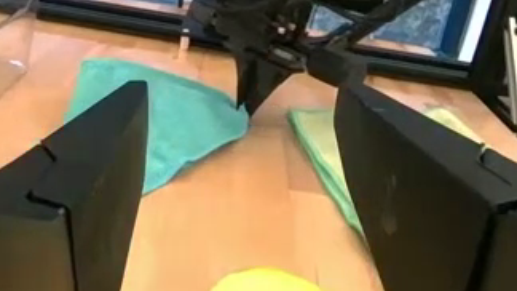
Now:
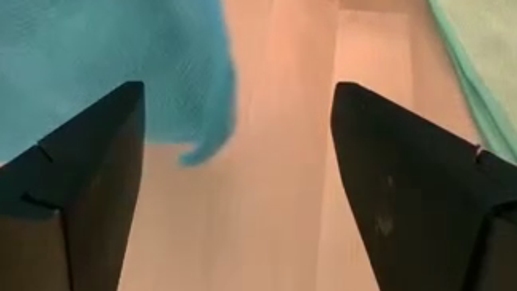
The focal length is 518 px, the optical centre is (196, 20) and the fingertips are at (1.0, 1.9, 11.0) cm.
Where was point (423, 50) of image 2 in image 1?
[291, 151]
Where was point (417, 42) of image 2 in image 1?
[287, 148]
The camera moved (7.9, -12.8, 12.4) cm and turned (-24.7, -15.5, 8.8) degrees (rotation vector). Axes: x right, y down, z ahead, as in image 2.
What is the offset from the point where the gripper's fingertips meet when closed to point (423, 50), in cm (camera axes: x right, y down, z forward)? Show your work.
In image 1: (291, 151)
Lens distortion: small
Without the rotation = (291, 151) rotated by (24.7, 15.5, -8.8) degrees = (451, -104)
Parallax in y = -104 - 50 = -154 px
Pixels from centre = -104 - 20 = -124 px
Depth = (focal length × move down - pixels from centre × move ahead) / parallax = (518 × (-12.8) - (-124) × 12.4) / (-154) = (-6630.4 - (-1537.6)) / (-154) = -5092.8 / (-154) = 33.1 cm
Right of the camera = (x - centre x) × depth / focal length = (423 - 196) × 33.1 / 518 = 14.5 cm
Down from the camera = (y - centre y) × depth / focal length = (50 - 20) × 33.1 / 518 = 1.9 cm
From the fingertips = (right, down, depth) - fingertips = (14.5, 1.9, 33.1) - (1.0, 1.9, 11.0) = (13.5, 0.0, 22.1) cm
Would closing now pinch that exact spot? no
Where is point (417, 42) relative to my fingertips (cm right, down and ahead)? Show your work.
In image 1: (287, 148)
Lens distortion: small
Without the rotation = (287, 148) rotated by (24.7, 15.5, -8.8) degrees = (446, -107)
Parallax in y = -107 - 42 = -149 px
Pixels from centre = -107 - 20 = -127 px
Depth = (focal length × move down - pixels from centre × move ahead) / parallax = (518 × (-12.8) - (-127) × 12.4) / (-149) = (-6630.4 - (-1574.8)) / (-149) = -5055.6 / (-149) = 33.9 cm
Right of the camera = (x - centre x) × depth / focal length = (417 - 196) × 33.9 / 518 = 14.5 cm
Down from the camera = (y - centre y) × depth / focal length = (42 - 20) × 33.9 / 518 = 1.4 cm
From the fingertips = (right, down, depth) - fingertips = (14.5, 1.4, 33.9) - (1.0, 1.9, 11.0) = (13.5, -0.5, 22.9) cm
Would closing now pinch that exact spot? no
